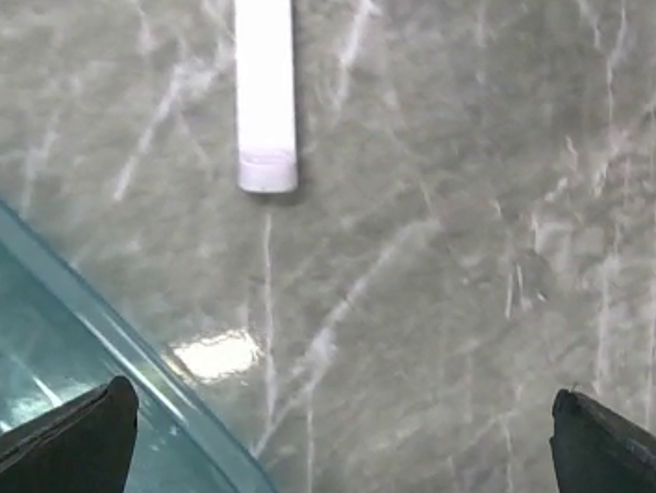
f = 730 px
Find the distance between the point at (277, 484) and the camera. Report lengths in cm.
Approx. 35.4 cm.
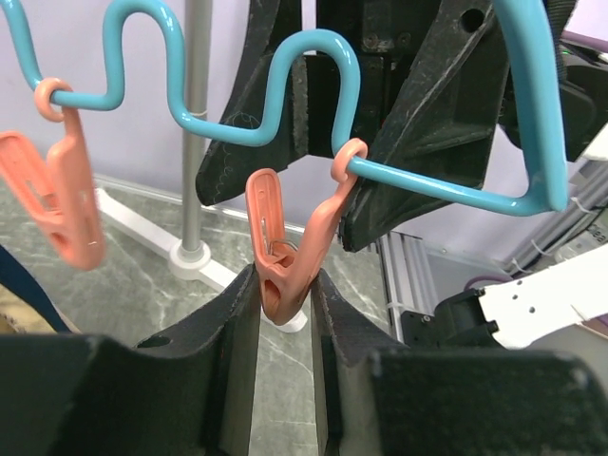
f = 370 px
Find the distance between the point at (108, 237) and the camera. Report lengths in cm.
Approx. 53.3 cm.
